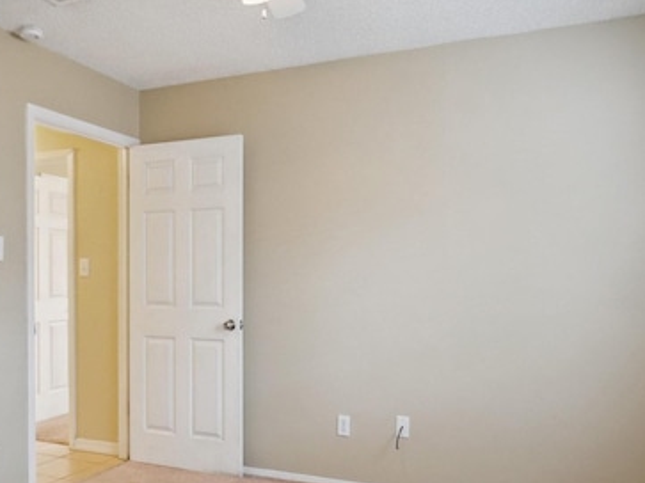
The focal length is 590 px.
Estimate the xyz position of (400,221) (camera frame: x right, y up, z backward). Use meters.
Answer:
(0.43, 0.11, -3.32)

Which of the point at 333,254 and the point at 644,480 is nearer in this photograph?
the point at 644,480

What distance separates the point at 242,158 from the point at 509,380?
78.5 inches

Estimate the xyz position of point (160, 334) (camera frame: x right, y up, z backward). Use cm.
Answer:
(-105, -61, -370)

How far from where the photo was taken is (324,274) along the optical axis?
11.4ft

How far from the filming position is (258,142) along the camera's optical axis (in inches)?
145

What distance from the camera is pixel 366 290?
3.36 meters

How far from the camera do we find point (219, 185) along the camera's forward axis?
3.61m

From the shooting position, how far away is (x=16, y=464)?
9.54ft

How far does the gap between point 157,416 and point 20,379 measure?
97cm

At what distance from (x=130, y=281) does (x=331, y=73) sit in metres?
1.83

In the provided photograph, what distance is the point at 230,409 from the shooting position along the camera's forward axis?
349 centimetres

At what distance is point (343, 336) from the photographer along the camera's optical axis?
11.1 feet

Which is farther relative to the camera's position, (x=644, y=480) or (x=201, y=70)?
(x=201, y=70)

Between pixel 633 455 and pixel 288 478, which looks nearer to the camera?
pixel 633 455

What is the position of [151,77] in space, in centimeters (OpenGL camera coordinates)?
(-109, 103, -377)

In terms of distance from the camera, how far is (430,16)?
117 inches

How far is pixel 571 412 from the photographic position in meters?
2.95

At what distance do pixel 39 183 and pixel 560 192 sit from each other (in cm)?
422

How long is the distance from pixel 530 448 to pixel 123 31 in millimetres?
2991

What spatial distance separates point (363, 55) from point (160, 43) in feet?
3.70
